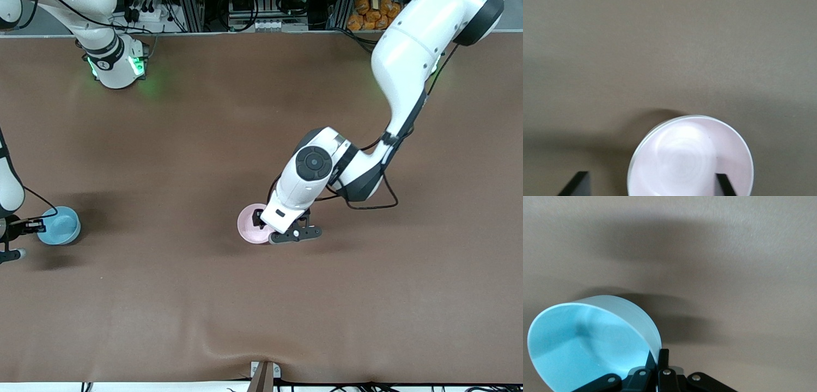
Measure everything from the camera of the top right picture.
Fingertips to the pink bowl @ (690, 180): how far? ~10.6 centimetres.
